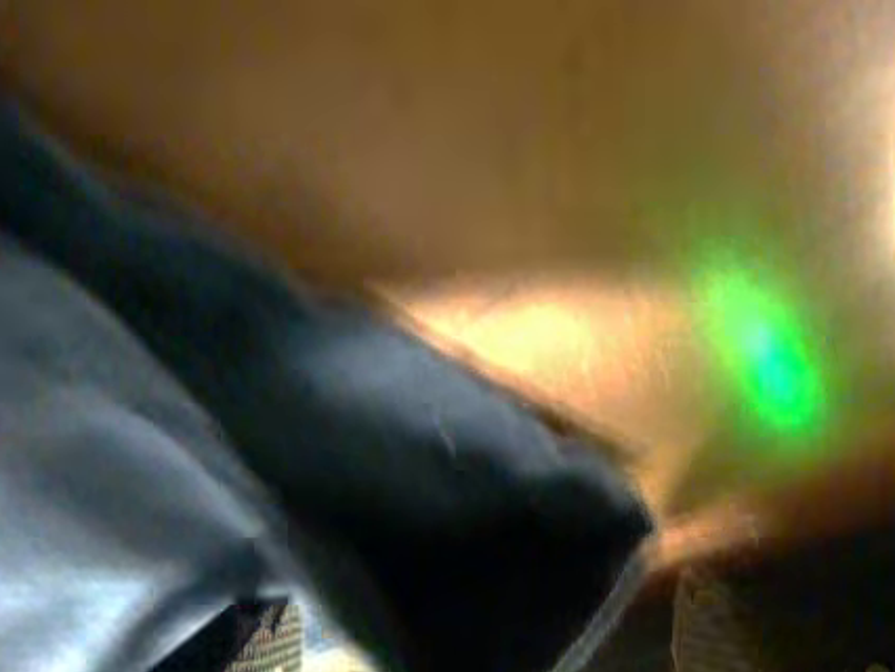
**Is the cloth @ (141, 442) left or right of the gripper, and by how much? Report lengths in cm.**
Left 3.6 cm

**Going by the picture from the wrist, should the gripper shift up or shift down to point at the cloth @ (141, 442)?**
Up

